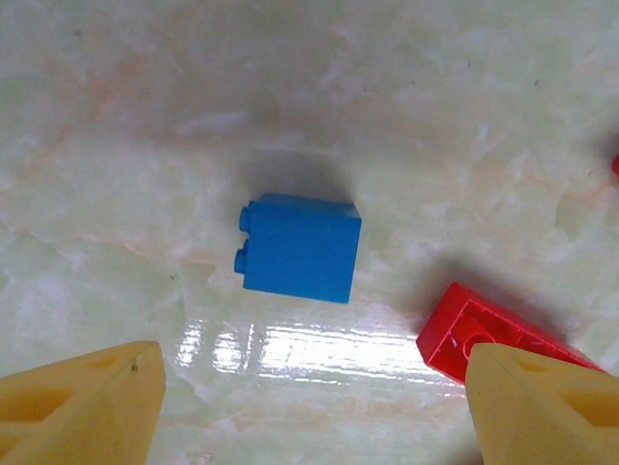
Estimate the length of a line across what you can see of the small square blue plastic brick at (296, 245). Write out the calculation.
Actual size ~ 3.9 cm
Opposite edges: (246, 239), (355, 254)
Apparent size = sqrt((355 - 246)**2 + (254 - 239)**2) = 110 px
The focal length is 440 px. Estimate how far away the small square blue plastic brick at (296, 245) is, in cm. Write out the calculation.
Distance from the camera = focal length * actual size / apparent size = 440 * 3.9 / 110 = 15.6 cm
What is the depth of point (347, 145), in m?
0.179
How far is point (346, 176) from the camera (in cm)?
18.1
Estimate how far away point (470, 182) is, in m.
0.180
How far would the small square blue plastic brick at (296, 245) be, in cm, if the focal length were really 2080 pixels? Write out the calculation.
Distance from the camera = focal length * actual size / apparent size = 2080 * 3.9 / 110 = 73.7 cm
